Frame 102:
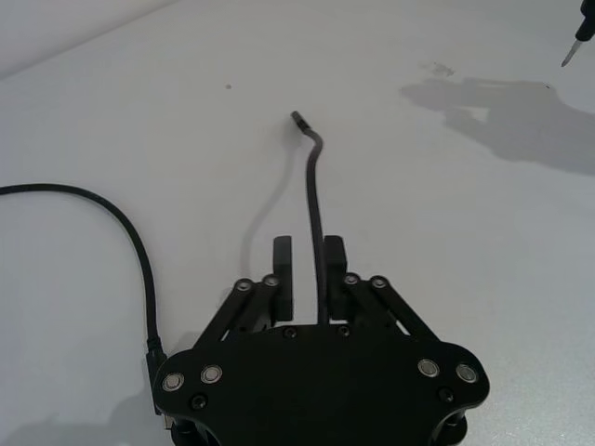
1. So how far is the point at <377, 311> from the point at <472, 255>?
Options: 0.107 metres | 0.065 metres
0.107 metres
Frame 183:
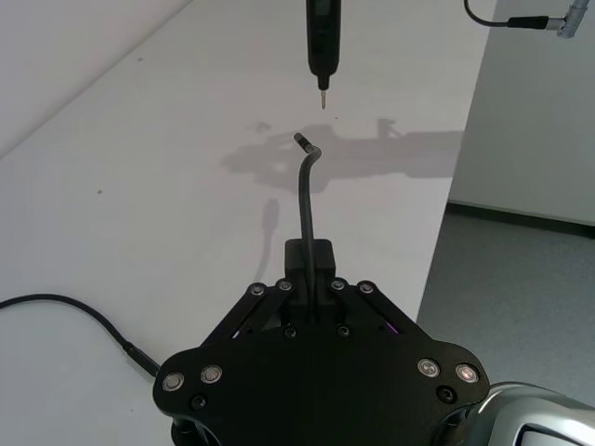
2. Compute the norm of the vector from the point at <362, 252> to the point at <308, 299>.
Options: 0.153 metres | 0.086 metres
0.153 metres
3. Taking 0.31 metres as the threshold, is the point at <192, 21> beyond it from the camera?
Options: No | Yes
Yes
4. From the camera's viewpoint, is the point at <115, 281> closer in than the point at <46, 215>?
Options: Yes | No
Yes
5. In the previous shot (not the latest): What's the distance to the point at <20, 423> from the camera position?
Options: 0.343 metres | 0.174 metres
0.174 metres
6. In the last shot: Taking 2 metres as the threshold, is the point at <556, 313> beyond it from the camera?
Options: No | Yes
No
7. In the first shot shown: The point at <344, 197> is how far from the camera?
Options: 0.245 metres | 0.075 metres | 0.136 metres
0.245 metres
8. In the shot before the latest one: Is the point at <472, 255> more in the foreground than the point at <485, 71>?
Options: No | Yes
Yes
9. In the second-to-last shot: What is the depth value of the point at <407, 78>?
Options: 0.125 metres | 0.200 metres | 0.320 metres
0.320 metres
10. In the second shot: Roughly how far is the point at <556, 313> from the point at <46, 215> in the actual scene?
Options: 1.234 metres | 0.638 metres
1.234 metres
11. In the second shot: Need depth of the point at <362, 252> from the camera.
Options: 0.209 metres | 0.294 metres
0.294 metres
